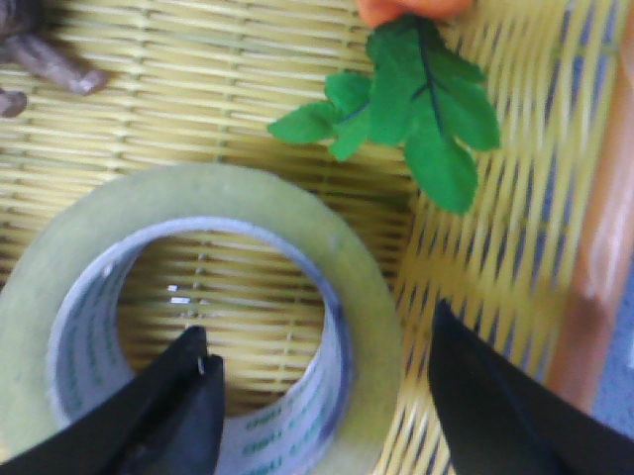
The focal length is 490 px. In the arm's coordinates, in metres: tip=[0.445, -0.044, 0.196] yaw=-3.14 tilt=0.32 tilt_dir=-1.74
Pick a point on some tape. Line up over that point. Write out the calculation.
Tape: at (62, 361)
Where the gripper would land: (313, 300)
Offset right in the image ≈ -0.071 m
Offset up in the image ≈ -0.005 m
Image right, in the arm's axes = (cos(yaw), sin(yaw)) = (cos(-3.14), sin(-3.14)) = (-1.000, -0.002)
Image up, in the arm's axes = (-sin(yaw), cos(yaw)) = (0.002, -1.000)
Move = offset right * image right + offset up * image up = -0.071 * (-1.000, -0.002) + (-0.005) * (0.002, -1.000) = (0.071, 0.005) m
New position = tip + move = (0.445, -0.044) + (0.071, 0.005) = (0.516, -0.039) m
Length of the move = sqrt(0.071^2 + 0.005^2) = 0.071 m
Lined up before the move (within 0.02 m)? 0.071 >= 0.02, so no
